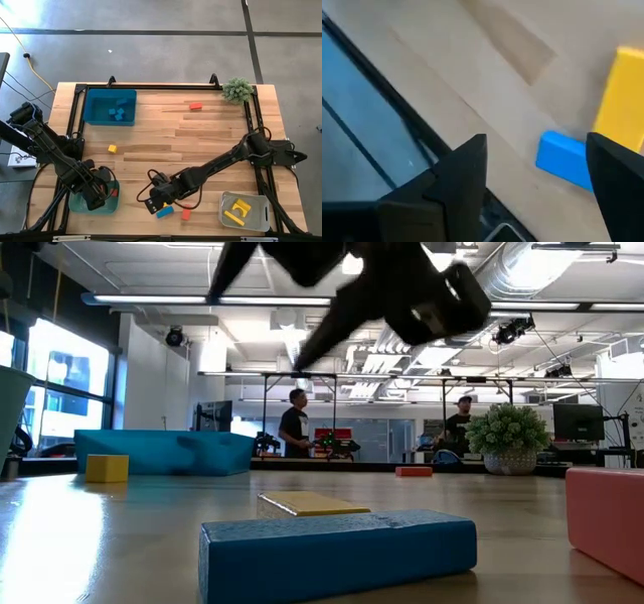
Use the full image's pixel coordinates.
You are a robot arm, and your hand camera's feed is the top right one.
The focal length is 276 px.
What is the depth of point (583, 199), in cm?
19.5
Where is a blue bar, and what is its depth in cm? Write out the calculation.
Location: (564, 158)
Opposite edges: (560, 177), (577, 140)
Span in the image = √((577 - 560)² + (177 - 140)²) = 41 px
True span ≈ 2.7 cm
Distance from the camera = focal length · true span / span in the image = 276 · 2.7 / 41 = 18.2 cm
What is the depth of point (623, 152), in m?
0.085
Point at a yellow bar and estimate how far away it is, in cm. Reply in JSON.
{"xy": [633, 97], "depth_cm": 15.0}
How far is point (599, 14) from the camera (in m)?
0.161
